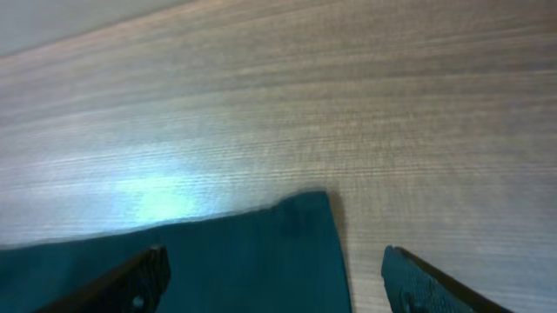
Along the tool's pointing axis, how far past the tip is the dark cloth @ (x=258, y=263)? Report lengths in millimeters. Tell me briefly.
I'd say 69 millimetres.

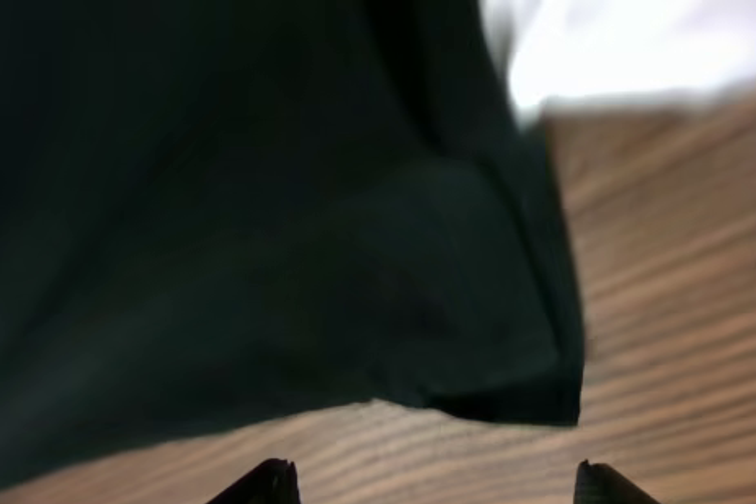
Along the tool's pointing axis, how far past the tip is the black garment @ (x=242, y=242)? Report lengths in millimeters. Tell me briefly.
I'd say 66 millimetres.

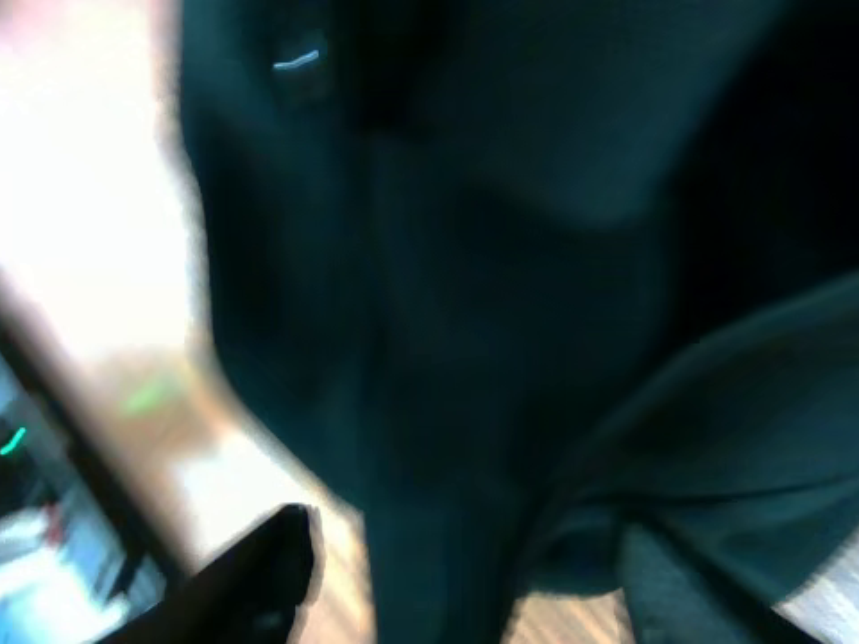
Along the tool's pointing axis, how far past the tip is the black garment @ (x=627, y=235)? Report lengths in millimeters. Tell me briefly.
I'd say 70 millimetres.

